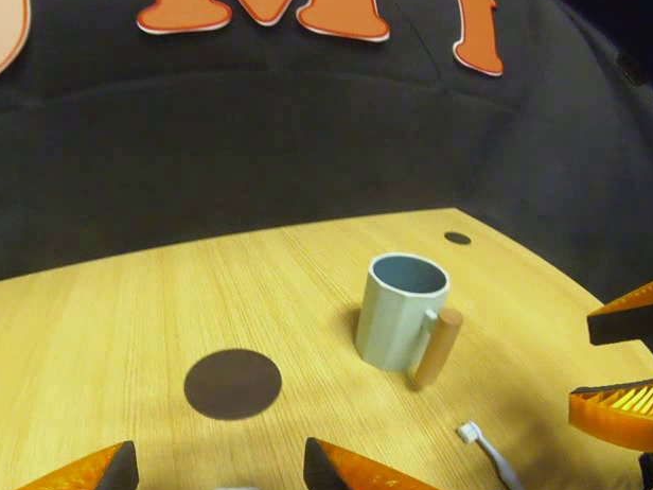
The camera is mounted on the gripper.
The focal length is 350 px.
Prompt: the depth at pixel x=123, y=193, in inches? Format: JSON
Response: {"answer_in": 16.9}

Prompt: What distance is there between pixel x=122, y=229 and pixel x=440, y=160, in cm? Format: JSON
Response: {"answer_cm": 60.2}

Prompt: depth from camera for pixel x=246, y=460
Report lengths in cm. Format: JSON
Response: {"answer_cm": 19.7}

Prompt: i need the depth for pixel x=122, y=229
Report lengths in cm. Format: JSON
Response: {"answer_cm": 45.9}

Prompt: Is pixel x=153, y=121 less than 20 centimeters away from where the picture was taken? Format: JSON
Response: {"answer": false}

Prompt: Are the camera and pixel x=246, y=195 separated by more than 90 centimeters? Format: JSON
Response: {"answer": false}

